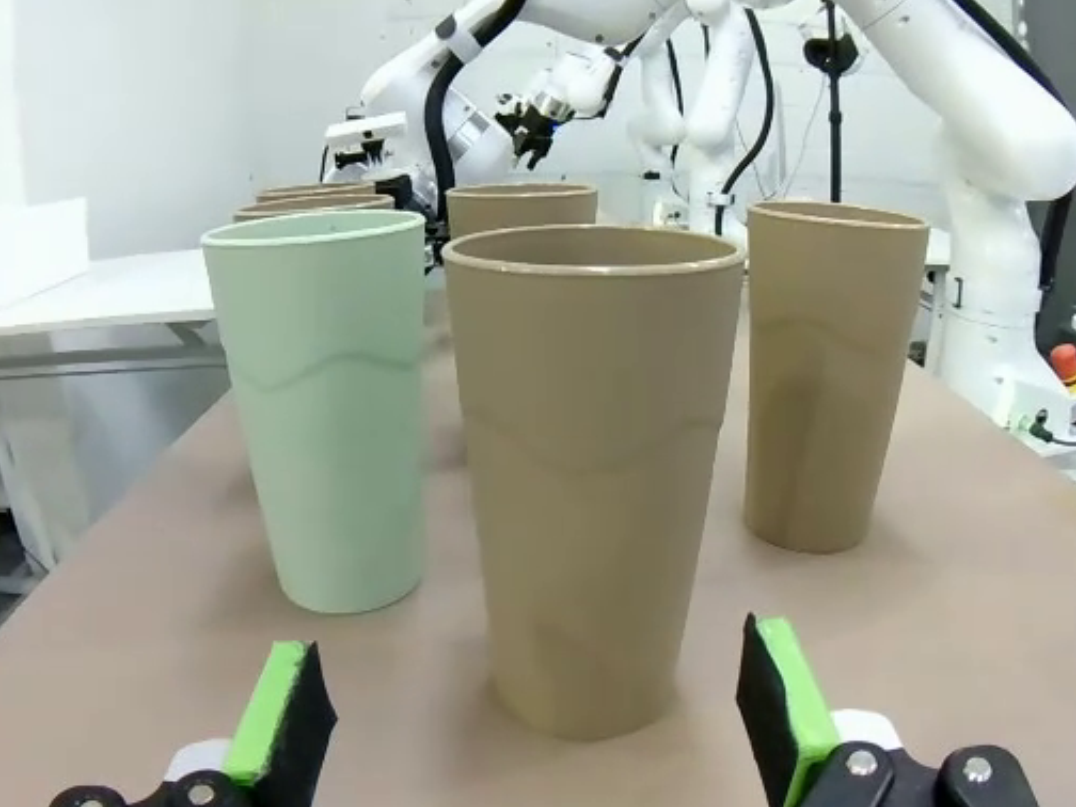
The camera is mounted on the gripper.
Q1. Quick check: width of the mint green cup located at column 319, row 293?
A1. ~73 mm

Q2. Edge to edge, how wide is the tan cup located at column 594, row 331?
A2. ~70 mm

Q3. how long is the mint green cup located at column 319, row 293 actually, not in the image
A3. ~176 mm

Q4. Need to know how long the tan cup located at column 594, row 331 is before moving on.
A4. ~175 mm

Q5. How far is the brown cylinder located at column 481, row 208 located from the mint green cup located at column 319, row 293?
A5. ~164 mm

